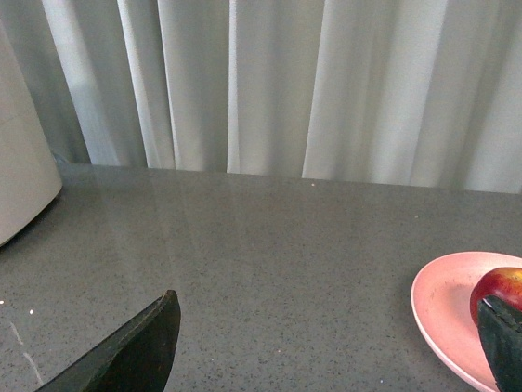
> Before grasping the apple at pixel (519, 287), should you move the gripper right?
yes
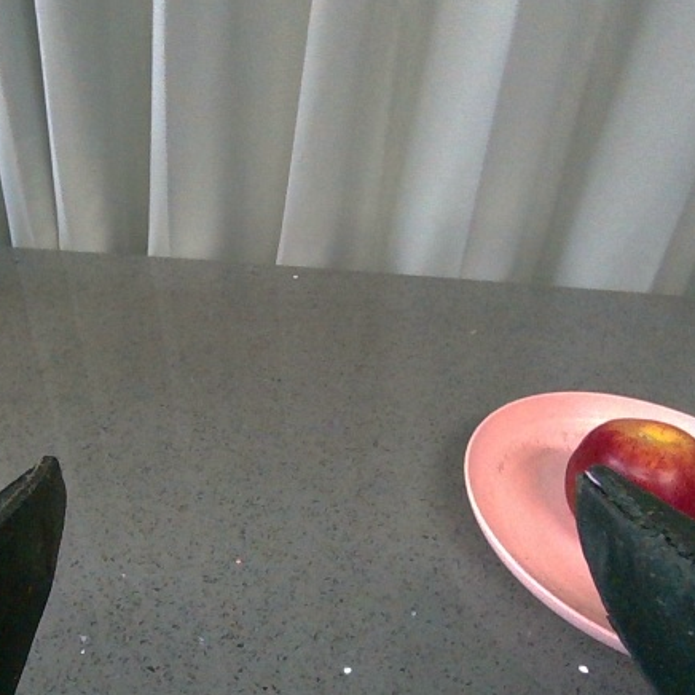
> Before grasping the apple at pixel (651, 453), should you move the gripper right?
yes
